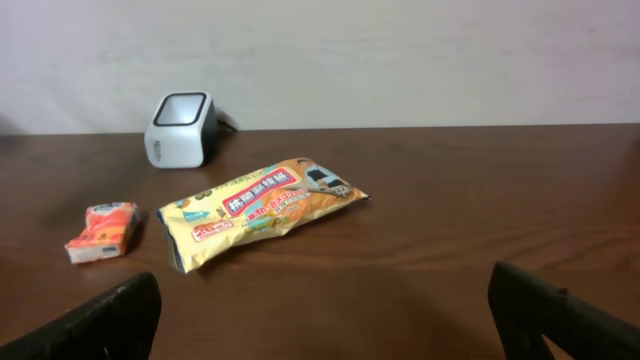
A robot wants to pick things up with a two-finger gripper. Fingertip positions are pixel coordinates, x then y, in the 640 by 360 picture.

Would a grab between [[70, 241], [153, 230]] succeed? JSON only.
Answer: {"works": true}

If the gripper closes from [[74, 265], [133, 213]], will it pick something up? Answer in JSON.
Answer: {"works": true}

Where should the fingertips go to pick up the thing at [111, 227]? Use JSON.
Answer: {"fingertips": [[60, 253], [146, 240]]}

